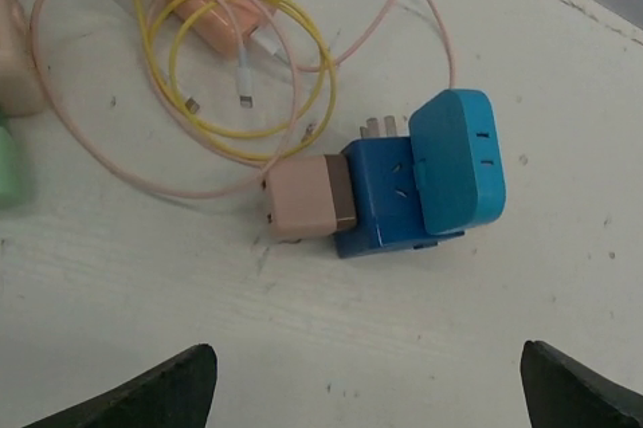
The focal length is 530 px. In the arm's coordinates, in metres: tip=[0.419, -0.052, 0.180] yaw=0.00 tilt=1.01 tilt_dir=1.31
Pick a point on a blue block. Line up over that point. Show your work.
Blue block: at (391, 226)
Where the gripper would land: (267, 337)
Error right in the image ≈ 0.051 m
Error up in the image ≈ 0.058 m
Image right, in the arm's axes = (cos(yaw), sin(yaw)) = (cos(0.00), sin(0.00)) = (1.000, 0.000)
Image up, in the arm's axes = (-sin(yaw), cos(yaw)) = (0.000, 1.000)
Move = error right × image right + error up × image up = 0.051 × (1.000, 0.000) + 0.058 × (0.000, 1.000) = (0.051, 0.058) m
Target = tip + move = (0.419, -0.052) + (0.051, 0.058) = (0.470, 0.006) m
Distance to move = √(0.051² + 0.058²) = 0.077 m
Lined up before moving (within 0.02 m)? 0.077 ≥ 0.02, so no
